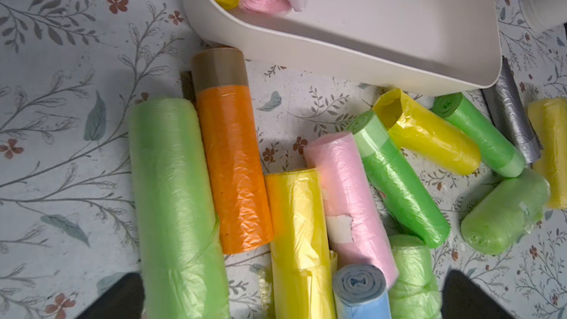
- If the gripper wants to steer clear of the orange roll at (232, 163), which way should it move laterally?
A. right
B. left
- A. right
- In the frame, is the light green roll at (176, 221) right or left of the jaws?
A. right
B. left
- B. left
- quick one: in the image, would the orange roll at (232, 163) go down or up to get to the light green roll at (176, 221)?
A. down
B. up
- A. down
